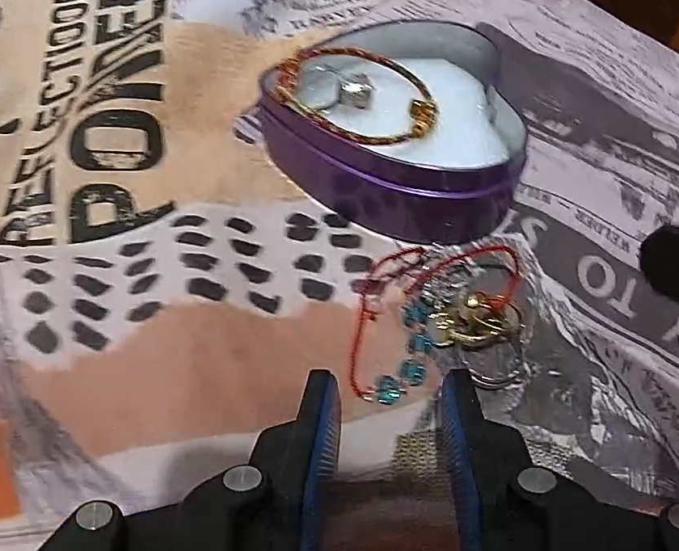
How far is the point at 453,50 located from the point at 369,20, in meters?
Straight line: 0.072 m.

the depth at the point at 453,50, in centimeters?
Maybe 19.8 cm.

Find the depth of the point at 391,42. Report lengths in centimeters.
19.8 cm, roughly.

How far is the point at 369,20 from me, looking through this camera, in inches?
Close to 9.7 in.

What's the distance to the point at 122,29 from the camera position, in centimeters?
Somewhere near 22.1 cm.

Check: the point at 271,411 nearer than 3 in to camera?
Nope

